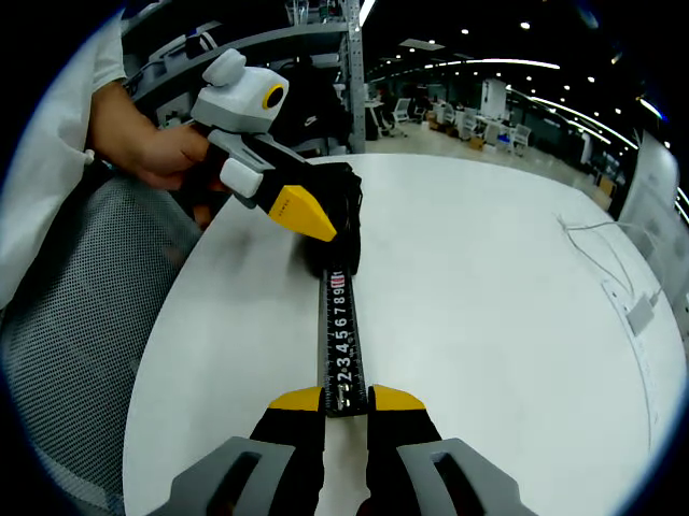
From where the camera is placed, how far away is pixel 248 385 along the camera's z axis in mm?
130

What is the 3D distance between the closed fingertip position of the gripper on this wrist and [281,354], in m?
0.06

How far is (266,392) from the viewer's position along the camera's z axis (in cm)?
12.8

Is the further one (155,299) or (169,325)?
(155,299)

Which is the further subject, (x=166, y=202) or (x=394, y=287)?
(x=166, y=202)

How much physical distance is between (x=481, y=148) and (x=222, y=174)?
3850mm

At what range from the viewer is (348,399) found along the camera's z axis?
104 mm

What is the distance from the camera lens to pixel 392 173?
0.37 m

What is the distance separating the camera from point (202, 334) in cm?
15.7

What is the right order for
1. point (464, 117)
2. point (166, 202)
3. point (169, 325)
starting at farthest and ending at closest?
point (464, 117) > point (166, 202) > point (169, 325)

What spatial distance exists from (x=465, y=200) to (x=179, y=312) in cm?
39.6

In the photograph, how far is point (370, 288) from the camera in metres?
0.19

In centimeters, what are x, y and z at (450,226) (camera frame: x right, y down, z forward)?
(12.6, -5.8, 25.2)

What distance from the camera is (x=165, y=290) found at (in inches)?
8.62

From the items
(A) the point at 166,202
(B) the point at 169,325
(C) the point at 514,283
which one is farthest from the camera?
(A) the point at 166,202

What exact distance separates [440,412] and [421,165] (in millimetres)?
441

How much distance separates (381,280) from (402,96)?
15.288 ft

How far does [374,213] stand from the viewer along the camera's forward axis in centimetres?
27.3

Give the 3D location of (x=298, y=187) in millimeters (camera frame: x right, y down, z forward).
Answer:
(-36, -64, 158)

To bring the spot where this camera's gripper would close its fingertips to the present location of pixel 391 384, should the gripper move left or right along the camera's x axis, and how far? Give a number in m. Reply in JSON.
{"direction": "right", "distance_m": 0.024}

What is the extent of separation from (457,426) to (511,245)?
0.22m

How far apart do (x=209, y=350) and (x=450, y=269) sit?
0.22 metres

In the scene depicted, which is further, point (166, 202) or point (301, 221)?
point (166, 202)

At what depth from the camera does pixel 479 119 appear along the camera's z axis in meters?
2.46

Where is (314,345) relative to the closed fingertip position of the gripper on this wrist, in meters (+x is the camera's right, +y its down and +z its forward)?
(-0.026, -0.011, 0.028)

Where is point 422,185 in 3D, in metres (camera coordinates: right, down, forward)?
(0.123, -0.144, 0.336)

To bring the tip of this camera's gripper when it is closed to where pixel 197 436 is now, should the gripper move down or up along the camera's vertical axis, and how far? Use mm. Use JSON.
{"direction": "down", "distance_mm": 48}
